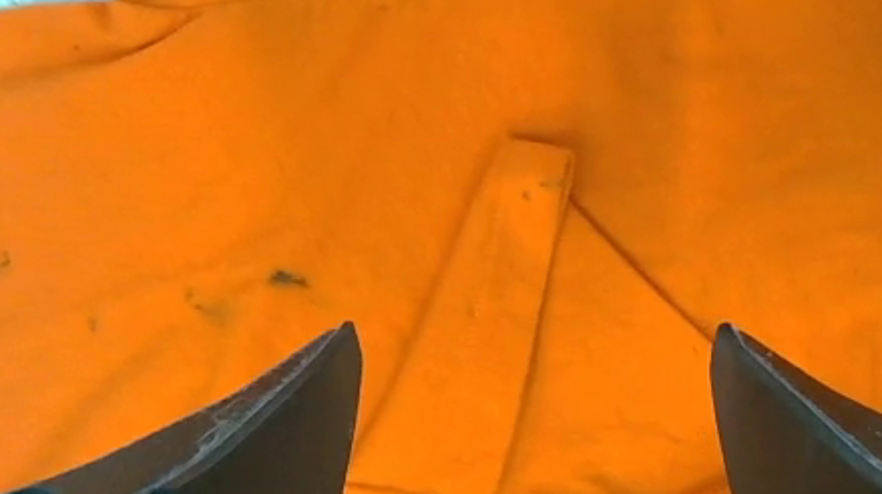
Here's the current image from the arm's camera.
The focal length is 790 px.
How far does the TCP still need to travel forward to reach the level of the orange cloth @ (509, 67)?

121 mm

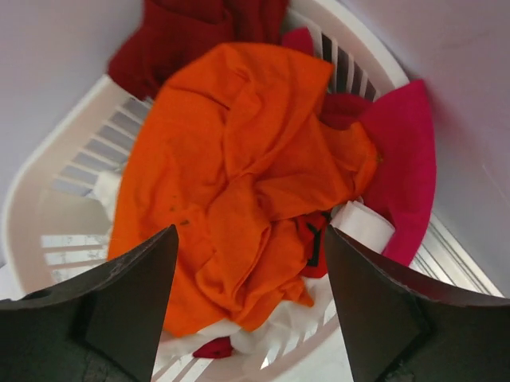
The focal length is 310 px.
How far does the TCP still need to travel forward to reach the level of the orange cloth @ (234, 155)?

141 mm

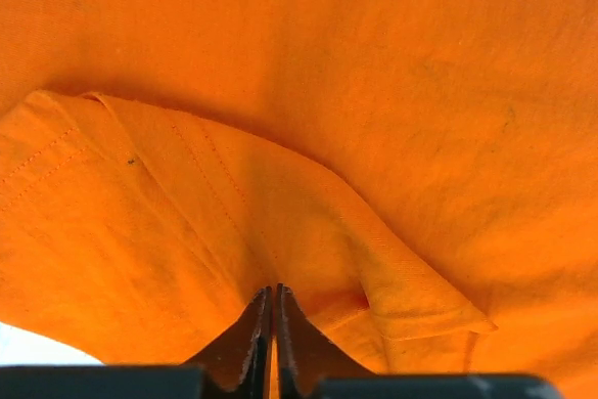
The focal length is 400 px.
How far does the TCP still need to travel forward to reach the level of the orange cloth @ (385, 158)?

27 mm

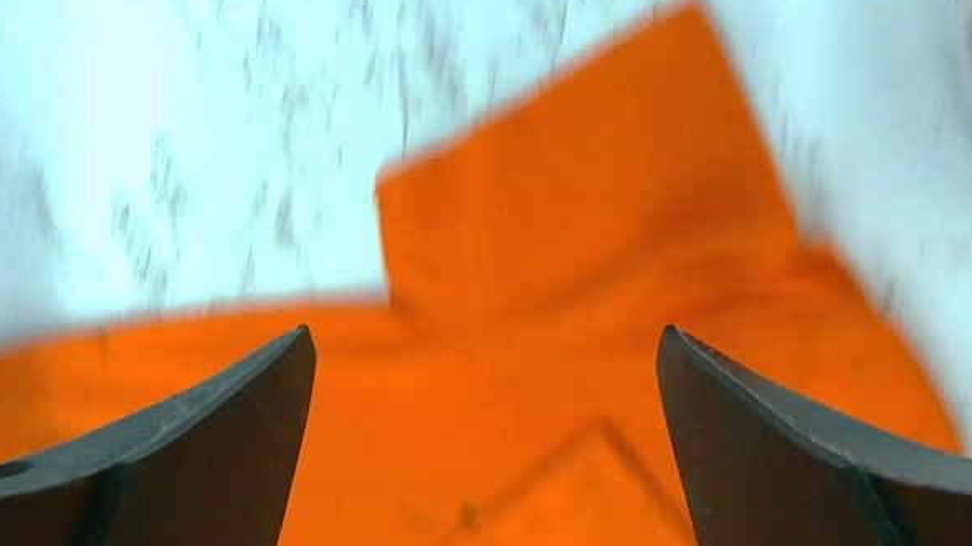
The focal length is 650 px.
How far does the TCP still need to travel forward to reach the level of the orange cloth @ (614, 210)?

111 mm

